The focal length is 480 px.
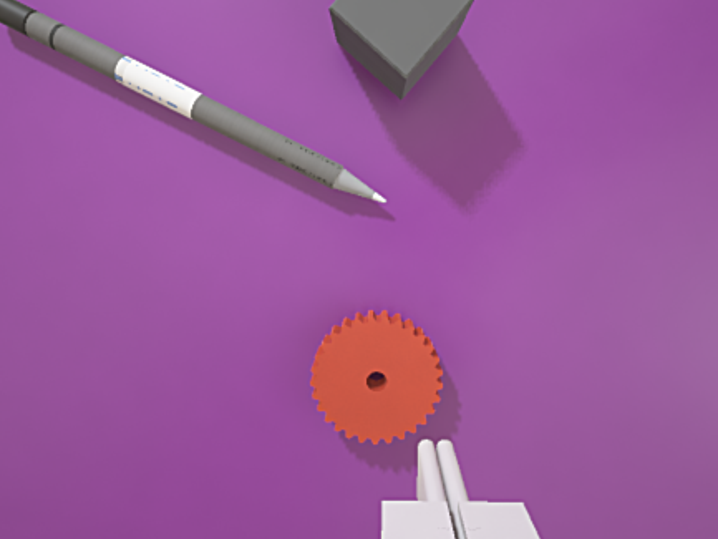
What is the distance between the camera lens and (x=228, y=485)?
0.608ft

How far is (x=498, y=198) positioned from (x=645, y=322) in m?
0.071

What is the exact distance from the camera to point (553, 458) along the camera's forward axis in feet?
0.589

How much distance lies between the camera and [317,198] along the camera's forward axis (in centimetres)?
16.9

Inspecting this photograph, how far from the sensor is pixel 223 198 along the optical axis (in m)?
0.170

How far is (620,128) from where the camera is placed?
162 mm

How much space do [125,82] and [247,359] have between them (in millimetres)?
103

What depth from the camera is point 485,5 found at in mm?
159

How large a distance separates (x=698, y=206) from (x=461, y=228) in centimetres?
8.4

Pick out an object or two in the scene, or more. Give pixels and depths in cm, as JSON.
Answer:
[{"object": "pen", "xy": [173, 95], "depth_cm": 15.8}, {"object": "gear", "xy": [377, 397], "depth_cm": 16.7}, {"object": "block", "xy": [400, 15], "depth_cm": 13.3}]

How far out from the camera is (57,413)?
184mm

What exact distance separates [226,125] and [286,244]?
0.044 metres

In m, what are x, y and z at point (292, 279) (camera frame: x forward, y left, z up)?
(0.174, 0.024, -0.004)

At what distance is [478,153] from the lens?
0.542 ft

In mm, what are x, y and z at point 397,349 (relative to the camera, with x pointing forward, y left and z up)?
(165, -13, -27)
